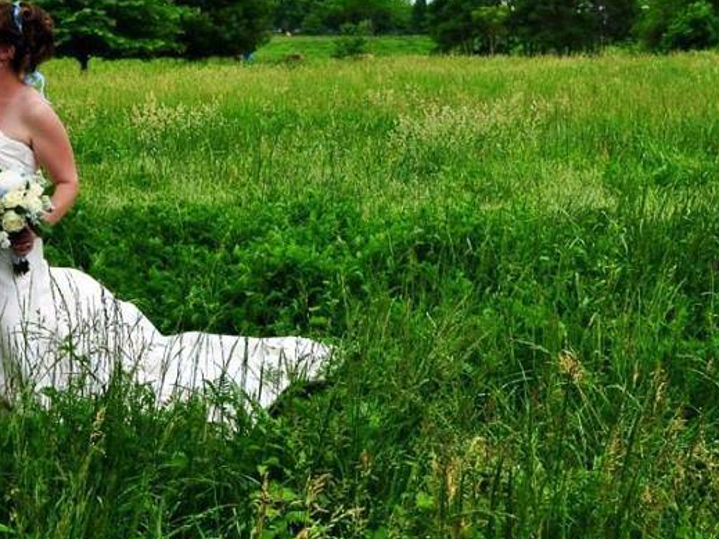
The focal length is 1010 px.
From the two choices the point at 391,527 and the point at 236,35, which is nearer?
the point at 391,527

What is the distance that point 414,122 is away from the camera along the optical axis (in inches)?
436

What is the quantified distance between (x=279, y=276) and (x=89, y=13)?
28.8m

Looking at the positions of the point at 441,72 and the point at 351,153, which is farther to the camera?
the point at 441,72

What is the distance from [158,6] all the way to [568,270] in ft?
108

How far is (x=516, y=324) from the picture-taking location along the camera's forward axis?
5.66 meters

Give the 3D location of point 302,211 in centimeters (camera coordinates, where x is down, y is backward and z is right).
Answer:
(-47, -807, -46)

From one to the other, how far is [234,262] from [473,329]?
2.35 metres

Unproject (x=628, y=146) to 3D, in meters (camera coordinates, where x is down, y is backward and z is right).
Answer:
(-1.30, -10.87, 2.81)

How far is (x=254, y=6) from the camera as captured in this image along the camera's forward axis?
4575 cm

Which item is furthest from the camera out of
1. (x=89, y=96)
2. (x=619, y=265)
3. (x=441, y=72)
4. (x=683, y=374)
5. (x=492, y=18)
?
(x=492, y=18)

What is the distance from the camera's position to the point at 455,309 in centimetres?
559

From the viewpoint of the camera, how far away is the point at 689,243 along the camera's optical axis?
6916 mm

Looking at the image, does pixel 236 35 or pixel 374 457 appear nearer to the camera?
pixel 374 457

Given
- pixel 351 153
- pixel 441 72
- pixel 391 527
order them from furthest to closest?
pixel 441 72, pixel 351 153, pixel 391 527

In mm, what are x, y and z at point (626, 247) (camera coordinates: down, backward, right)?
(-155, -6977, 1781)

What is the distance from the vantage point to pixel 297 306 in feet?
21.1

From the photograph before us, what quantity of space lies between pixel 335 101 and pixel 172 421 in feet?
37.3

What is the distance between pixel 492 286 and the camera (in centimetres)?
685

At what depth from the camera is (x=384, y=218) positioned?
7.72m

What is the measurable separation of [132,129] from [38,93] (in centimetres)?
646

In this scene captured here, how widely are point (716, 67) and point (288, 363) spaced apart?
18582mm

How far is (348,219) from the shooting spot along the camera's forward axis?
7.73m
